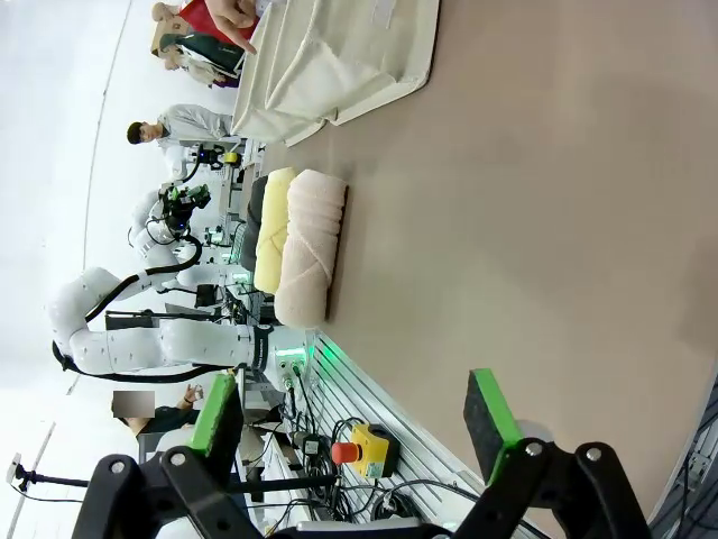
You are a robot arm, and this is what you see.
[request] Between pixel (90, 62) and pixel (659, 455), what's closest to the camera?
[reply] Pixel (659, 455)
